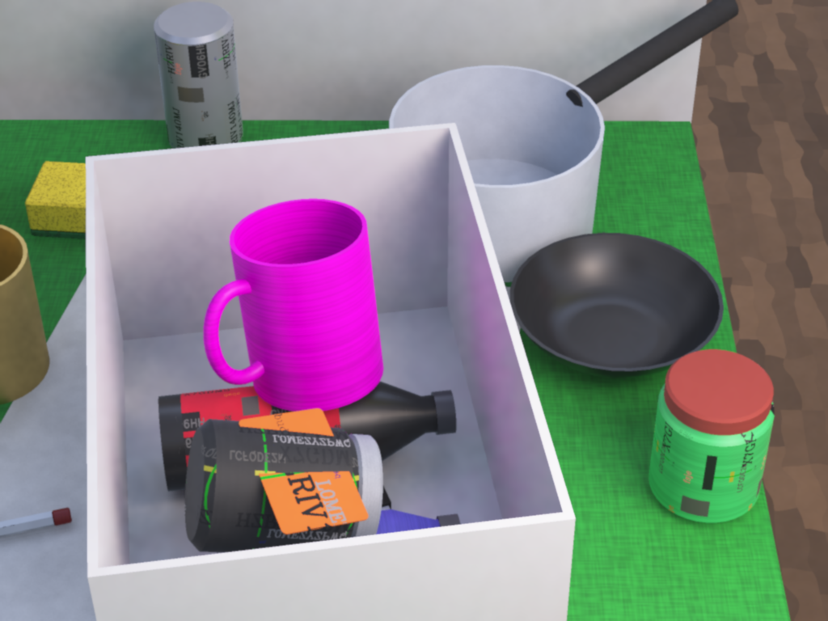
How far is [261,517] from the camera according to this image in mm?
963

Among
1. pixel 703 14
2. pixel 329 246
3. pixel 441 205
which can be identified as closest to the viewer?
pixel 329 246

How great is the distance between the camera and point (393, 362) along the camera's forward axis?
4.030 feet

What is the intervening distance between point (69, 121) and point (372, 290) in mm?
514

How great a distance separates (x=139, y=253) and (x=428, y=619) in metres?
0.41

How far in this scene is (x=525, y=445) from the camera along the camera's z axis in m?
0.99

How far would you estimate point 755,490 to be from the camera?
1103 millimetres

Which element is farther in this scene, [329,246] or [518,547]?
[329,246]

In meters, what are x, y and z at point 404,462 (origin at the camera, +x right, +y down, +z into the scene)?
(-0.006, 0.106, 1.151)

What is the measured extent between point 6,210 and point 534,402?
604 mm

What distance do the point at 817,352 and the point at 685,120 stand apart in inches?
40.53

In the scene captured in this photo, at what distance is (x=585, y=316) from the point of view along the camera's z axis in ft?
4.15

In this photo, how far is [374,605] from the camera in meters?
0.91

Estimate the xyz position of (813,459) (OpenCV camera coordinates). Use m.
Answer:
(0.557, 0.208, 2.302)

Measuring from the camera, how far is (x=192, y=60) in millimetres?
1361

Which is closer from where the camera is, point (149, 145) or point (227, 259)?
point (227, 259)

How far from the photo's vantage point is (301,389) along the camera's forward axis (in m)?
1.07

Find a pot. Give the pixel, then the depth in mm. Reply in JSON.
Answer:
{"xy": [538, 136], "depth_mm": 1395}

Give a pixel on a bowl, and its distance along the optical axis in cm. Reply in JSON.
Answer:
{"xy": [615, 304], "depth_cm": 127.6}
